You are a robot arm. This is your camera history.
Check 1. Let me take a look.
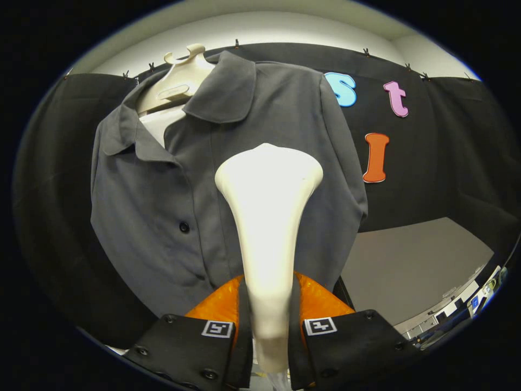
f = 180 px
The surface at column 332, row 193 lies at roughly 19.1 cm from the camera.
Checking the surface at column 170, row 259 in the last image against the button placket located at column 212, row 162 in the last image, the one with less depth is the button placket located at column 212, row 162 in the last image.
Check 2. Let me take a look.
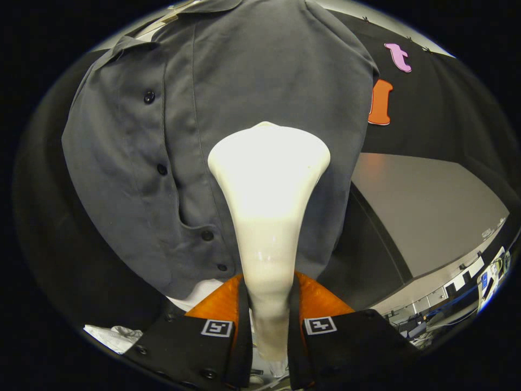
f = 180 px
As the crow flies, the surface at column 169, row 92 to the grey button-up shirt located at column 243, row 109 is 9.8 cm.
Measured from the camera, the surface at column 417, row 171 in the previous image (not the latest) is 76.4 cm away.
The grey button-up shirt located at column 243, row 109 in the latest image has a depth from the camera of 15.9 cm.
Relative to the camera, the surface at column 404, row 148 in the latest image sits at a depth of 75.7 cm.
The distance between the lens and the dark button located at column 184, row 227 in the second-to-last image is 21.2 cm.
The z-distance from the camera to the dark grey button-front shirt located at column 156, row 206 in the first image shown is 21.0 cm.
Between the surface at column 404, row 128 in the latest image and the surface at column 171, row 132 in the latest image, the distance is 114.4 cm.
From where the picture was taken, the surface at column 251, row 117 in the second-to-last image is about 18.2 cm away.
